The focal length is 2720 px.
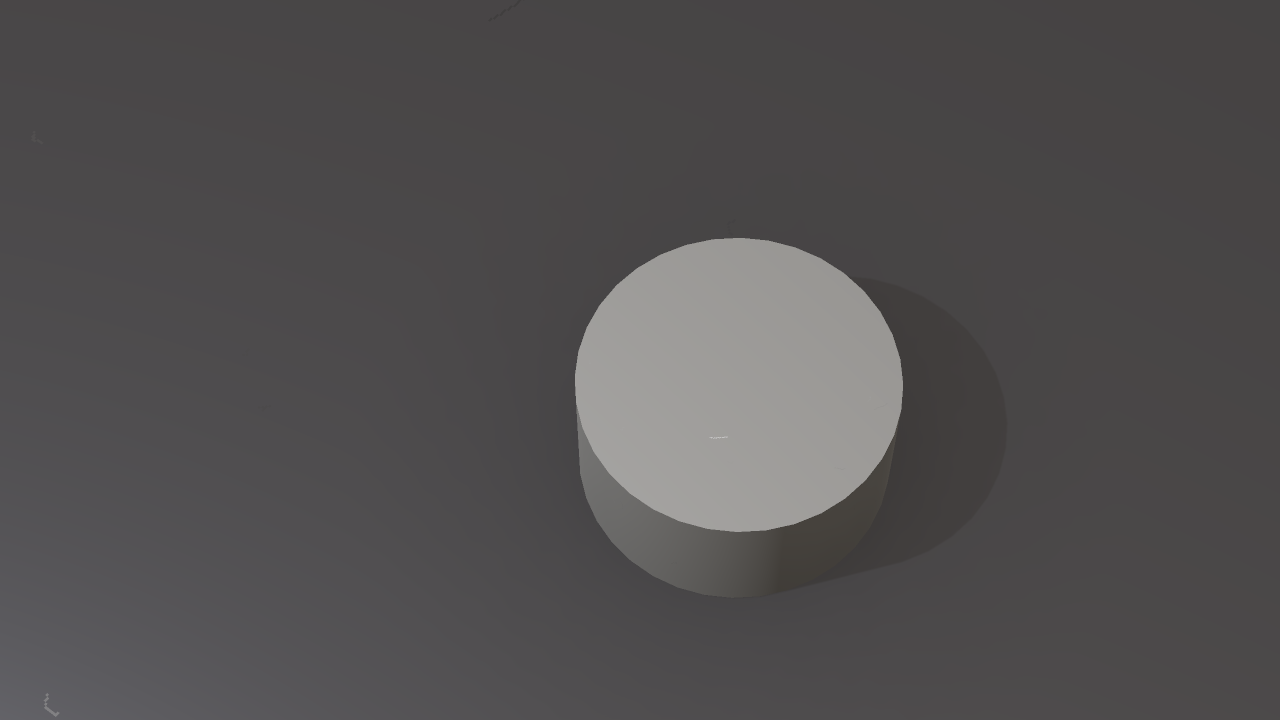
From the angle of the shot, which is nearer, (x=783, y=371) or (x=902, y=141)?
(x=783, y=371)

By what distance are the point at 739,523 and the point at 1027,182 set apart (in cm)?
9.8

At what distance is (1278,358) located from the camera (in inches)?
18.37

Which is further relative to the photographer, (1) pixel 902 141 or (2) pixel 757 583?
(1) pixel 902 141

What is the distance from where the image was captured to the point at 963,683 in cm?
44.0

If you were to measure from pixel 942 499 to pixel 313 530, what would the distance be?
0.105 m

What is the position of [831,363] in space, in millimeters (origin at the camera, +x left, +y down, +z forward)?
(-31, 1, 435)

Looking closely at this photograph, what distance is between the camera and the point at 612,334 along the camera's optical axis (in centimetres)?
43.8

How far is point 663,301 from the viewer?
44.1 centimetres

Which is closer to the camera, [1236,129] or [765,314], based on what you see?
[765,314]

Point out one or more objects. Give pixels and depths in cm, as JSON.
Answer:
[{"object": "cap", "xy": [737, 416], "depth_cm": 43.1}]

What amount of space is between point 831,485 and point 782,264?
0.132 ft

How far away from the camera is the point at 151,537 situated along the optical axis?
1.484ft

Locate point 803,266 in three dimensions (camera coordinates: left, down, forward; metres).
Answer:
(-0.027, -0.015, 0.444)

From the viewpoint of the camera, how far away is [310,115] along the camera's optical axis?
490 millimetres

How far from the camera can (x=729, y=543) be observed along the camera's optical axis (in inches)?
16.80

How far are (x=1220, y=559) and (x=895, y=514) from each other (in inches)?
2.13

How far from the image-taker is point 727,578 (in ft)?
1.442
